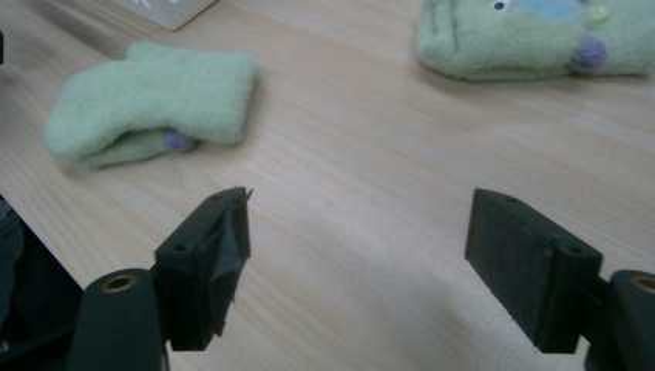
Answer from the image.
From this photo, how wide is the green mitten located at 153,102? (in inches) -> 4.4 in.
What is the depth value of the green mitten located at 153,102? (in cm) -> 17.0 cm.
